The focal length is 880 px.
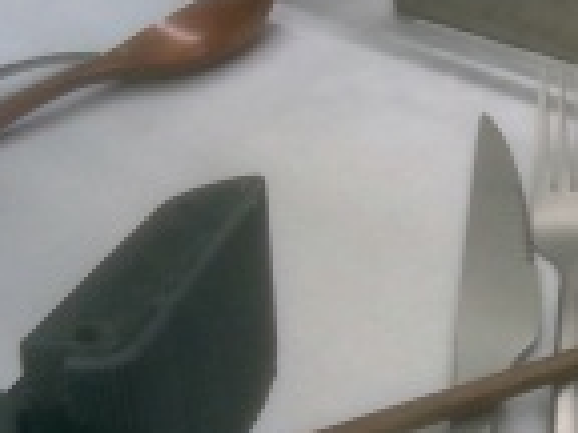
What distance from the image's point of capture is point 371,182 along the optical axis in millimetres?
275

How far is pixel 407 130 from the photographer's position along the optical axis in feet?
0.949

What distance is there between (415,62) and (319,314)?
0.394 feet

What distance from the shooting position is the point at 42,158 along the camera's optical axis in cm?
33.0

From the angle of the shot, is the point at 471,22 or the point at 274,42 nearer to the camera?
the point at 471,22

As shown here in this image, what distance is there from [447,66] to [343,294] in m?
0.109

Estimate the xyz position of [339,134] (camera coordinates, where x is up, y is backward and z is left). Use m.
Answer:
(0.028, -0.297, -0.018)

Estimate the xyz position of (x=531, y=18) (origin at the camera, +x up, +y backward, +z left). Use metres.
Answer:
(0.069, -0.290, -0.084)

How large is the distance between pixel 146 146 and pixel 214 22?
5.9cm

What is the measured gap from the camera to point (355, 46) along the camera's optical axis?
1.102 feet

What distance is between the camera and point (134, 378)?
0.070 m

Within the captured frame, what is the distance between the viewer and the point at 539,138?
0.875 ft

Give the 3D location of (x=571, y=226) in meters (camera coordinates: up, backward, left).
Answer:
(-0.003, -0.235, -0.079)

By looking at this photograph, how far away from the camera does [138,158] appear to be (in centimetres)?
31.6

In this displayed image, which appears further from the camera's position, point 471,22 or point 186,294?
point 471,22

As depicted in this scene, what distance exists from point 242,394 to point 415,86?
9.02 inches

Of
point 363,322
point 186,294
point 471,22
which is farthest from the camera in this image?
point 471,22

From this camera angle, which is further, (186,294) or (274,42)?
(274,42)

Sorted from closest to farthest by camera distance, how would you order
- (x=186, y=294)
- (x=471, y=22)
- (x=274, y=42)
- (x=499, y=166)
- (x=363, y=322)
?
(x=186, y=294) → (x=363, y=322) → (x=499, y=166) → (x=471, y=22) → (x=274, y=42)

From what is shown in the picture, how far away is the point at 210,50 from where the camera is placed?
34.0 centimetres

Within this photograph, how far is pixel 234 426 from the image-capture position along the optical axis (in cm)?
9.1

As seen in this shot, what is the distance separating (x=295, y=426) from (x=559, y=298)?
0.240 ft

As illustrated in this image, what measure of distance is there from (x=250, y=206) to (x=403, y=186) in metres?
0.180
